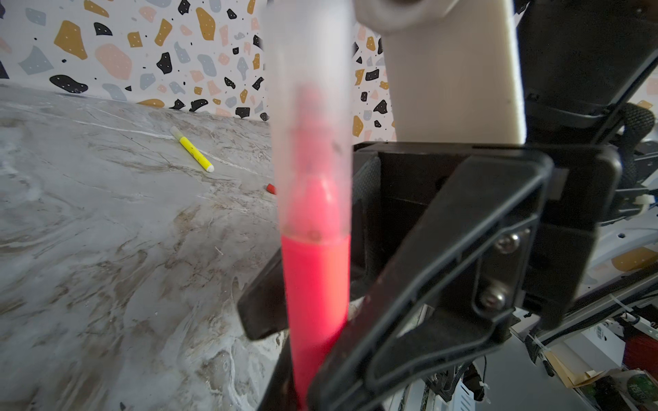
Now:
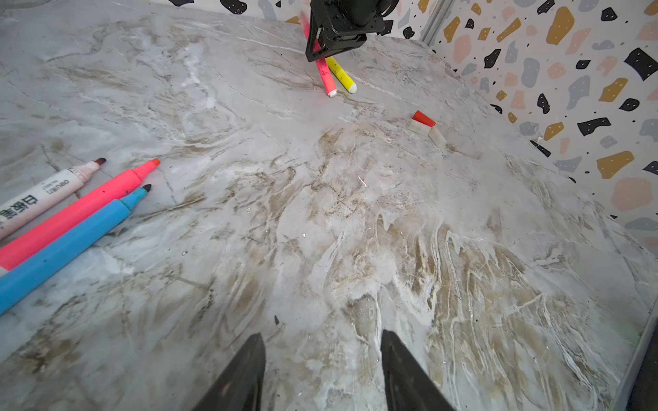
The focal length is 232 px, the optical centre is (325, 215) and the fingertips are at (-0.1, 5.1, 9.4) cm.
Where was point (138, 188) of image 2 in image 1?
out of view
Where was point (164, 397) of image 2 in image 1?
out of view
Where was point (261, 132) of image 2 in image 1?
[105, 219]
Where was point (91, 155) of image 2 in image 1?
out of view
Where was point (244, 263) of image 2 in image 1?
[81, 360]
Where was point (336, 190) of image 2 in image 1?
[192, 264]
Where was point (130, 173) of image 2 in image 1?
out of view
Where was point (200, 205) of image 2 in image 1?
[17, 313]
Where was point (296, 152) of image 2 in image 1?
[148, 234]
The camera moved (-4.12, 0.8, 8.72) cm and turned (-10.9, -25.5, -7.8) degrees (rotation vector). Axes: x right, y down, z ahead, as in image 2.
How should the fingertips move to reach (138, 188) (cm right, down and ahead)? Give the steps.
Same point in image 1: out of view, so can't triangulate
Depth by eye ~ 19.4 cm
Right of the camera ~ -15.6 cm
Down from the camera ~ -2.1 cm
Offset = (right, down, depth) - fingertips = (-15.6, -2.1, 19.4) - (-0.1, 5.1, 9.4) = (-15.5, -7.2, 10.0) cm
Would the fingertips close on that exact spot? no
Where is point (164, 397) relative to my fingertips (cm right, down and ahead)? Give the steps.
Same point in image 1: out of view, so can't triangulate
Depth by eye ~ 14.3 cm
Right of the camera ~ -9.9 cm
Down from the camera ~ 10.5 cm
Offset = (right, down, depth) - fingertips = (-9.9, 10.5, 14.3) - (-0.1, 5.1, 9.4) = (-9.8, 5.4, 4.9) cm
Would the fingertips close on that exact spot? no
